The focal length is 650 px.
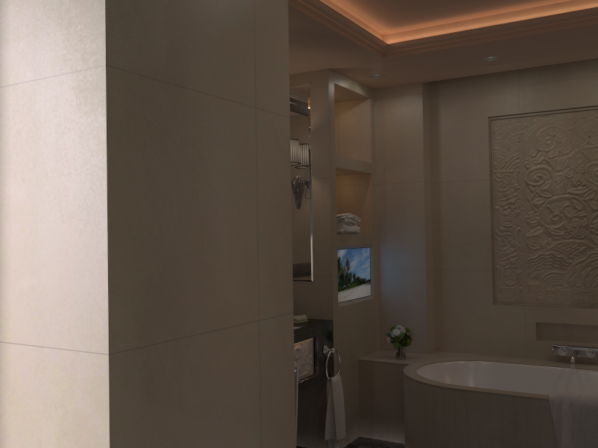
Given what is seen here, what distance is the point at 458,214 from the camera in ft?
15.5

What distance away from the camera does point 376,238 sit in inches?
191

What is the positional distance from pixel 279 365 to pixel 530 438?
2062 millimetres

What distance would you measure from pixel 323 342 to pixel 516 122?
205 cm

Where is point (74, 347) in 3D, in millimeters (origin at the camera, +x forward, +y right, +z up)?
(1451, -507, -280)

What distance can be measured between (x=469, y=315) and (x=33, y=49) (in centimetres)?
382

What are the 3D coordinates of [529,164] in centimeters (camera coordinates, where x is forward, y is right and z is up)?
(452, 159, 41)

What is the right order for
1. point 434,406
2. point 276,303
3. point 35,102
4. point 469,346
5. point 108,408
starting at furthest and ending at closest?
point 469,346, point 434,406, point 276,303, point 35,102, point 108,408

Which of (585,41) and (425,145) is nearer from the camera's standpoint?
(585,41)

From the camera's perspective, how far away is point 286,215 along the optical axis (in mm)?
2069

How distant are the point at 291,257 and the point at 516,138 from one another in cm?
299

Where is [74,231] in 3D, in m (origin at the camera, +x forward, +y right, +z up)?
(1.45, -0.51, -0.02)

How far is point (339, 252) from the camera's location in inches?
172

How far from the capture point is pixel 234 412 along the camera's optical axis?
1801 mm

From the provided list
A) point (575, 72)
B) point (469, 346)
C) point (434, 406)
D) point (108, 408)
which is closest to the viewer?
point (108, 408)

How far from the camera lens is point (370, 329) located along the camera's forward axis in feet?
15.5

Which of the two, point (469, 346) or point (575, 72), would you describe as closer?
point (575, 72)

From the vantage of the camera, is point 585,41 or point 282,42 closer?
point 282,42

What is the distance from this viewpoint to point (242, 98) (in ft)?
6.12

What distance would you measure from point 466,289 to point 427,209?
640mm

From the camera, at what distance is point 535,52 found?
3.99 metres

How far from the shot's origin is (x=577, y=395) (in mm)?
3355

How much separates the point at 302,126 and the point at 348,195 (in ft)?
2.67
